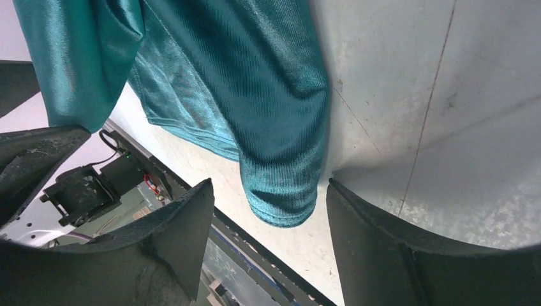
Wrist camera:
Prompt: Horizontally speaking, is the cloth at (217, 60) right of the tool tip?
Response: no

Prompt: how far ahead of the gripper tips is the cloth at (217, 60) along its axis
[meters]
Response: 0.025 metres

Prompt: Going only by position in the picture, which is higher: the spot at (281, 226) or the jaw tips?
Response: the jaw tips

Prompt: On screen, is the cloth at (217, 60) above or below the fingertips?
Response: above

